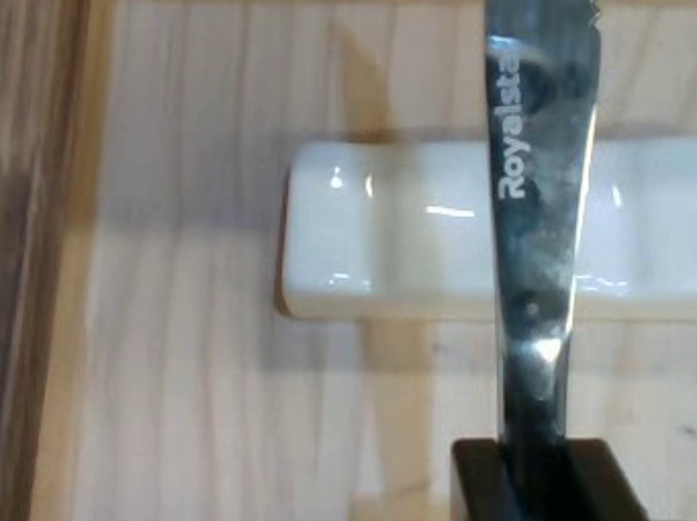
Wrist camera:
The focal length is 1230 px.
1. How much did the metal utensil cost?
Can't tell from the photo.
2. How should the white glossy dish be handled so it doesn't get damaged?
Gently, without dropping or knocking it.
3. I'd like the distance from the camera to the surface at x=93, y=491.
31.2cm
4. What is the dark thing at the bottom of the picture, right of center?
It looks like the dark gripper holding the metal utensil.
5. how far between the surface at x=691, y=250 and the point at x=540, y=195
13.2cm
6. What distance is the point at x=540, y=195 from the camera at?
17.6cm
